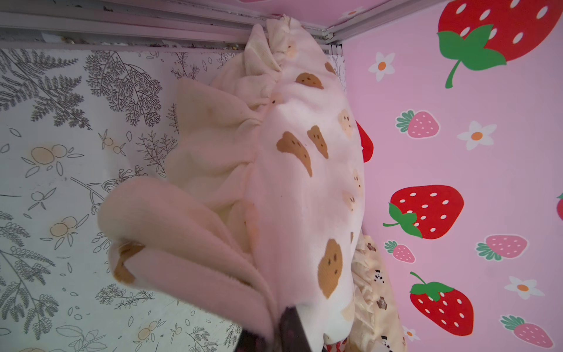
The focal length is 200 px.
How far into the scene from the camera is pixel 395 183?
0.586m

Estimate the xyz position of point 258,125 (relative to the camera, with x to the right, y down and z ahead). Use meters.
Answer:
(-0.016, -0.044, 0.172)

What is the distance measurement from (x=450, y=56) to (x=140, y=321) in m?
0.689

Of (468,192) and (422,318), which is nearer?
(468,192)

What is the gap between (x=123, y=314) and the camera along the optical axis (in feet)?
0.677

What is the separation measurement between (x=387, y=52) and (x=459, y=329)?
806 millimetres

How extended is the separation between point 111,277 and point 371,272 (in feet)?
1.768

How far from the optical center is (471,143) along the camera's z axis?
0.451 meters

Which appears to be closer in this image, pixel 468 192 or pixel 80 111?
pixel 80 111

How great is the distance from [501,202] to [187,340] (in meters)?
0.689

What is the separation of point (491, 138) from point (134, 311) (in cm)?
69.7

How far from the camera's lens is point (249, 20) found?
12.83 inches

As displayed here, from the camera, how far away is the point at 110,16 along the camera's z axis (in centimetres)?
18.7

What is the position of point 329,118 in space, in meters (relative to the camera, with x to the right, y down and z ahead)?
(0.063, -0.068, 0.233)

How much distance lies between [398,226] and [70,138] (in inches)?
29.37

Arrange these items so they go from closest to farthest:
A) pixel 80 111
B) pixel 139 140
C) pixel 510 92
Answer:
pixel 80 111 < pixel 139 140 < pixel 510 92

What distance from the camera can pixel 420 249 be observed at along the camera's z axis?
1.993 feet

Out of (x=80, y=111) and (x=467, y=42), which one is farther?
(x=467, y=42)

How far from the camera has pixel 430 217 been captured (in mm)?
559

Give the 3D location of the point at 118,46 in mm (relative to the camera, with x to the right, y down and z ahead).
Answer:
(-151, -120, 188)

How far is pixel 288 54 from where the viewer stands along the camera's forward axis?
0.246 m

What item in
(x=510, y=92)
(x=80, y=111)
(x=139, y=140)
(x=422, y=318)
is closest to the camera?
(x=80, y=111)

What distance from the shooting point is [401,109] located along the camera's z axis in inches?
20.00
